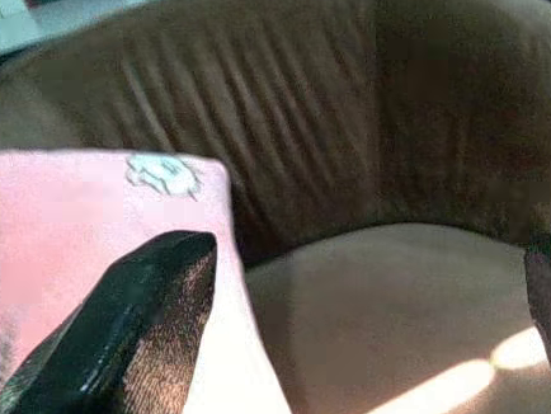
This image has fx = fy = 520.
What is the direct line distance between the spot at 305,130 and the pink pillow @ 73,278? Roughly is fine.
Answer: 37cm or so.
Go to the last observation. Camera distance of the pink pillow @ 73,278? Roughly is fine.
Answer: Estimated at 45cm.
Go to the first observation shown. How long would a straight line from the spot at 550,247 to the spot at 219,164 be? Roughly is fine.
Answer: About 58cm.
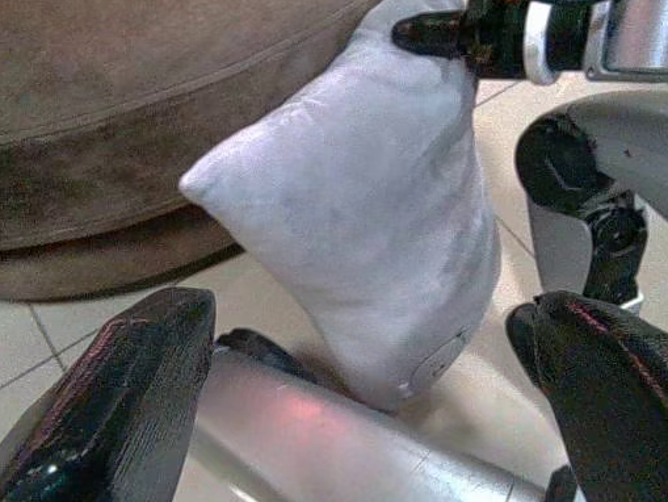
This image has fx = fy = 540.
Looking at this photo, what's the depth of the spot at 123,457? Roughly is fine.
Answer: Maybe 6cm.
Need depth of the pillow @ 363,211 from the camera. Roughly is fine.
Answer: 39cm.
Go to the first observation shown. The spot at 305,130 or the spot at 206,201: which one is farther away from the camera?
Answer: I think the spot at 305,130.
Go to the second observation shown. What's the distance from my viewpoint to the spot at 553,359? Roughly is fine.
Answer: It's about 10cm away.
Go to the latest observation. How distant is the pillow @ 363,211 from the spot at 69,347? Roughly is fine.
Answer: Best guess: 43cm.
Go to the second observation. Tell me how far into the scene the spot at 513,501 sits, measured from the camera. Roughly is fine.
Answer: 20cm.
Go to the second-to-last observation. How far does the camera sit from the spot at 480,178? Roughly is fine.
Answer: Roughly 63cm.
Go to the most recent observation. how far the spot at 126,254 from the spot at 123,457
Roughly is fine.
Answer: About 53cm.
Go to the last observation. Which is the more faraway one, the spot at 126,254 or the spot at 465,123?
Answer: the spot at 126,254
